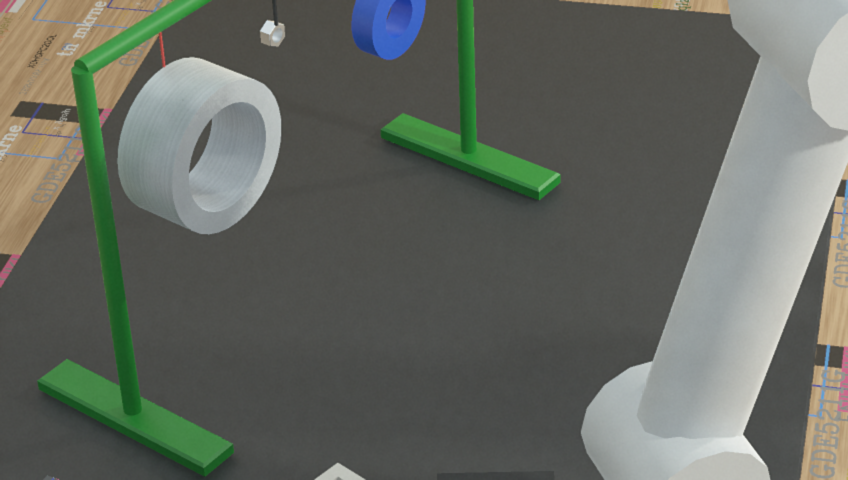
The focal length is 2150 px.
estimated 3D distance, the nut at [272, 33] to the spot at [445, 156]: 0.30 metres
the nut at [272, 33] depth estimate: 1.48 metres
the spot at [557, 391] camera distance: 1.52 metres
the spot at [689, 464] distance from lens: 1.23 metres
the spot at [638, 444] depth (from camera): 1.26 metres
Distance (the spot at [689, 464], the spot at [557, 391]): 0.29 metres
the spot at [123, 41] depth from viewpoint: 1.35 metres
